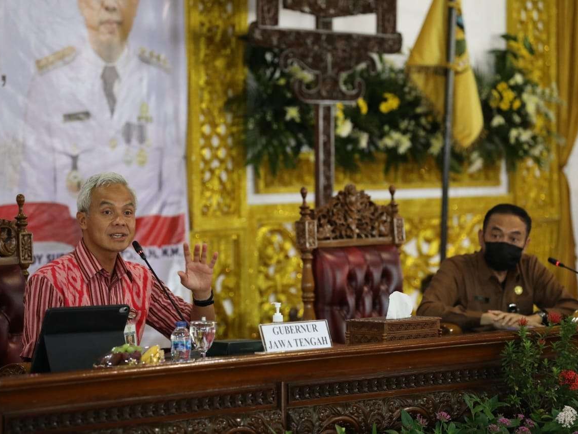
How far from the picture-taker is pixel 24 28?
30.3 feet

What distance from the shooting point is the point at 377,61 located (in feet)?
38.1

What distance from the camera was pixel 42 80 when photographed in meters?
9.39

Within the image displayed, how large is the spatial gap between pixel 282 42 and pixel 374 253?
6.05ft

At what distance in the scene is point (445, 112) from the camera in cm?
1090

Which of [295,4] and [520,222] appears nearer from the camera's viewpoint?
[520,222]

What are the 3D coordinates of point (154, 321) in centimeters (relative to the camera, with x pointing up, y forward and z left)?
(-35, 634, 45)

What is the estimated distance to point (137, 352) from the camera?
186 inches

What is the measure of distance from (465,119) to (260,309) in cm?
167

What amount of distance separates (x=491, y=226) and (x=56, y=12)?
2832 mm

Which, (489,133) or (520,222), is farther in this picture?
(489,133)

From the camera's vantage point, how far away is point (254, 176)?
10.9 m

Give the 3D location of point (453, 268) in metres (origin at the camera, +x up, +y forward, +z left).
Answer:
(-0.21, 7.82, -0.69)

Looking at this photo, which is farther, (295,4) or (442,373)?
(295,4)

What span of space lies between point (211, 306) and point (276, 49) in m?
4.66

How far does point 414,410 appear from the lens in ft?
17.7

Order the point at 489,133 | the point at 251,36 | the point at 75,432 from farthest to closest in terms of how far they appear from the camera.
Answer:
the point at 489,133, the point at 251,36, the point at 75,432

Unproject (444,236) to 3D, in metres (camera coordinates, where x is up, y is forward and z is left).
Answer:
(-0.11, 10.83, -0.90)

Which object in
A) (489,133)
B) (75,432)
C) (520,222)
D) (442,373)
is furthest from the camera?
(489,133)

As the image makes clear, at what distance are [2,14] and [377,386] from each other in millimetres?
4384

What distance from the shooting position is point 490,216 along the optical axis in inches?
307

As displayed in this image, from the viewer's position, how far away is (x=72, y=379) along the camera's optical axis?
4.28m

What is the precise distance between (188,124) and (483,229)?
3.00m
